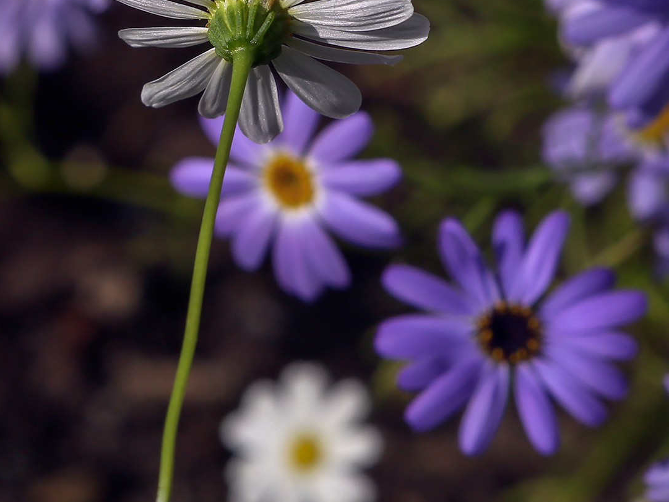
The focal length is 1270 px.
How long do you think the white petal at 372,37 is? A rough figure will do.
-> 11 millimeters
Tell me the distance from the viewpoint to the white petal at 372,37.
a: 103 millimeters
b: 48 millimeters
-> a
